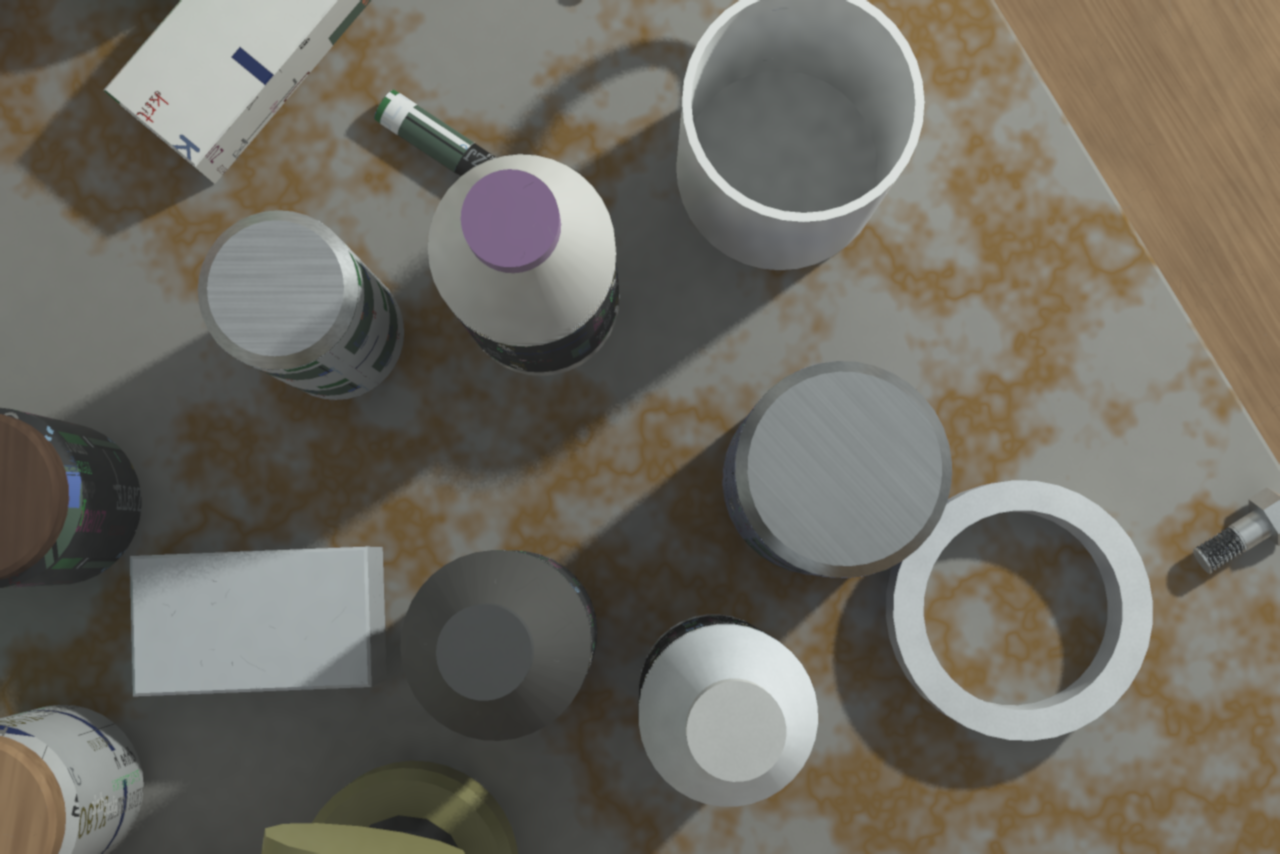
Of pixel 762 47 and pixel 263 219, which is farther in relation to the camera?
pixel 762 47

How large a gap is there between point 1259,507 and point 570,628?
0.935 ft

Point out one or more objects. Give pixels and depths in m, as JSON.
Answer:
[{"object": "can", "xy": [299, 306], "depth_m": 0.642}]

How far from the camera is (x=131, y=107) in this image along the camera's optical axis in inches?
29.35

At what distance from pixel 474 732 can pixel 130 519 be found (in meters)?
0.184

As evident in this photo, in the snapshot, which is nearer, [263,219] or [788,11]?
[263,219]

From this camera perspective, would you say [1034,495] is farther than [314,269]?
Yes

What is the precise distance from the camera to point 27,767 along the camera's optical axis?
0.653m

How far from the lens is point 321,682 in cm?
72.2

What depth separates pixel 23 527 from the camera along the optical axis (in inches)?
26.13

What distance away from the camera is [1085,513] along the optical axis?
0.747m

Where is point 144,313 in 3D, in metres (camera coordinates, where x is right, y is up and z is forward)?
(-0.197, 0.045, 0.776)

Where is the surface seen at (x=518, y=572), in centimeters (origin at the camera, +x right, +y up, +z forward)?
(-4.0, -4.8, 65.0)

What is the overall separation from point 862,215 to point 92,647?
0.344m

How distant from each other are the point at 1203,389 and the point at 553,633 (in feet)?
0.973

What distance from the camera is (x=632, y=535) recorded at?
77.1cm

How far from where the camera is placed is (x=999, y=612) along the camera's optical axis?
76.9 centimetres

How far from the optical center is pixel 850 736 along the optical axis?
0.766 m
